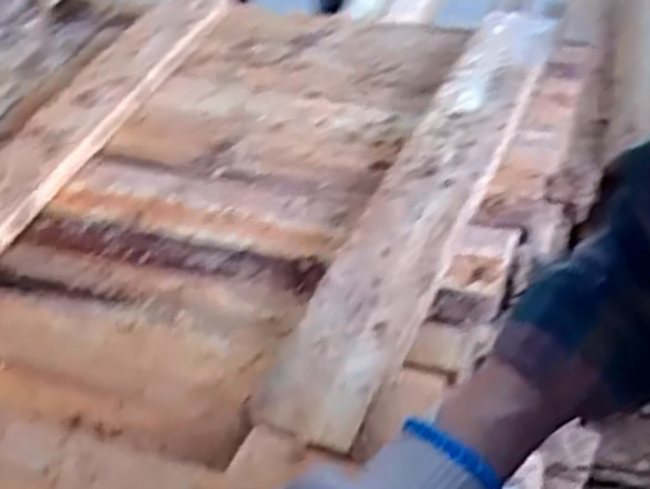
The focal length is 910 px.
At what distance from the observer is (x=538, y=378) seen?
43.0 cm

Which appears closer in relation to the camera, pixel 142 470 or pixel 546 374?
pixel 546 374

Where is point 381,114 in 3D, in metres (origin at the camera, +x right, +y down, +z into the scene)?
(0.050, -0.116, 0.807)

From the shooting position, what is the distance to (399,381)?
0.577 m

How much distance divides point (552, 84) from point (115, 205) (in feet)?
1.308

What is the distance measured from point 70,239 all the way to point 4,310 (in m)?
0.083

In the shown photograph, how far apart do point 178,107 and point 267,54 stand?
11.1 centimetres

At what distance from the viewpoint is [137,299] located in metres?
0.650

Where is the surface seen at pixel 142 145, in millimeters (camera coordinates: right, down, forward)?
(-161, -88, 799)

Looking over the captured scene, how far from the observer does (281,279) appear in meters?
0.658

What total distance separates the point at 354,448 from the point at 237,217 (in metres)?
0.253

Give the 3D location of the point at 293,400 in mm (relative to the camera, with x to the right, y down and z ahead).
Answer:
(-19, 95, 553)

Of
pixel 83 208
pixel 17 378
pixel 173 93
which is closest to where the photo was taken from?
pixel 17 378

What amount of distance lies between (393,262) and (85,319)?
0.729 feet

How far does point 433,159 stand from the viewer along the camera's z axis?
711 mm

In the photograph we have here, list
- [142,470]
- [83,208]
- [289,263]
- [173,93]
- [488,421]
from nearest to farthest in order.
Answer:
[488,421] → [142,470] → [289,263] → [83,208] → [173,93]

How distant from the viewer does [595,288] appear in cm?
44.6

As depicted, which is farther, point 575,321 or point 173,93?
point 173,93

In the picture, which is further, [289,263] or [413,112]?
[413,112]

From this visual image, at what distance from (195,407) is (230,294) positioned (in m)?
0.100

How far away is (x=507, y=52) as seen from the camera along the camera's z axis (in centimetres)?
81.6

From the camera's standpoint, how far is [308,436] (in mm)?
527

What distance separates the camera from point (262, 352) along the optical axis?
0.606 metres
